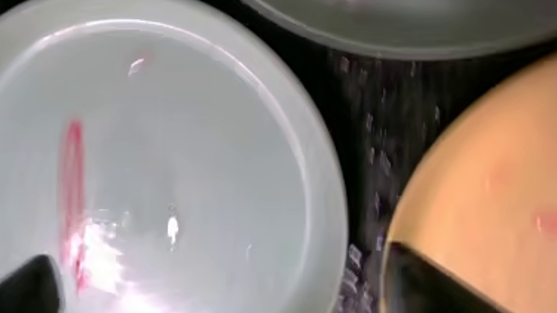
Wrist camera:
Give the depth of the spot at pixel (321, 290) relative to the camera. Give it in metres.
The camera is 0.202 metres from the spot at pixel (321, 290).
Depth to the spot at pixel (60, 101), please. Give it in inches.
It's 7.8 inches away.
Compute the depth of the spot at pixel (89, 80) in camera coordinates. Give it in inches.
7.7 inches or so.
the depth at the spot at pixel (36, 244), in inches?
8.7 inches or so.
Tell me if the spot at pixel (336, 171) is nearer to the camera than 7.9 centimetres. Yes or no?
no
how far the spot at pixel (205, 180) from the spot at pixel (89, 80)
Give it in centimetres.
My estimate is 6.6 centimetres.
